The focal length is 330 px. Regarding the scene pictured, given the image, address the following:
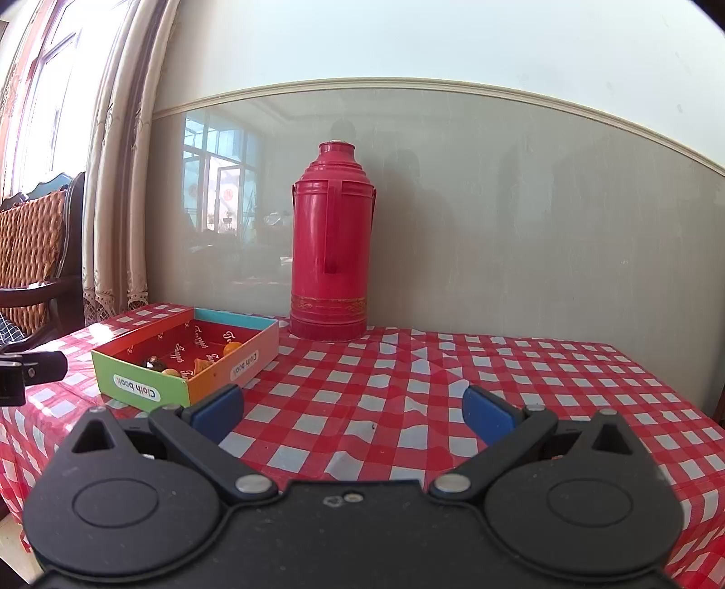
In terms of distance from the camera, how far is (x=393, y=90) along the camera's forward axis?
2.087 ft

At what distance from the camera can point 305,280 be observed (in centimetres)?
60.2

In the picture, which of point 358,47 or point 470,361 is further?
point 358,47

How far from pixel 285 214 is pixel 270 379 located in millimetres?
428

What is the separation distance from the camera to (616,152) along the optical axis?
1.821 ft

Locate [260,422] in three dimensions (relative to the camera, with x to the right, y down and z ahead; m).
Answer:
(-0.101, 0.123, 0.338)

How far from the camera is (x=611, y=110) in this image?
1.784ft

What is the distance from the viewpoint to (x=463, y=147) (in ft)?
2.09

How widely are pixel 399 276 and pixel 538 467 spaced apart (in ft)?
2.20

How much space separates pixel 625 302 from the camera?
2.032 ft

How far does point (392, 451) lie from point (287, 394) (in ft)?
0.53

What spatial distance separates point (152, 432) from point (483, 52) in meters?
0.89

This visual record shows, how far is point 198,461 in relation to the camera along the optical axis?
6.1cm

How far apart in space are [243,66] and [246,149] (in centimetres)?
25.8

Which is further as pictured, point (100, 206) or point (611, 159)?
point (100, 206)

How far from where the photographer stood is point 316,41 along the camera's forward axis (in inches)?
25.36

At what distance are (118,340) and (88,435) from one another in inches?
15.23

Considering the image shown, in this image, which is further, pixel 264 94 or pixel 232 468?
pixel 264 94

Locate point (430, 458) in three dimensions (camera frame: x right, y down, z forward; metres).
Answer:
(0.072, 0.142, 0.292)

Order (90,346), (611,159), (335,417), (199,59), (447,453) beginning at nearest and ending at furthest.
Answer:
(447,453) < (335,417) < (90,346) < (611,159) < (199,59)

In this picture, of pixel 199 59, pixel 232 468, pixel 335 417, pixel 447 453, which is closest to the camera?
pixel 232 468

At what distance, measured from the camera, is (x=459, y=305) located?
2.311 feet

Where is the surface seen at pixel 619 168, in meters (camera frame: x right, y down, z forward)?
(0.627, -0.330, 0.562)
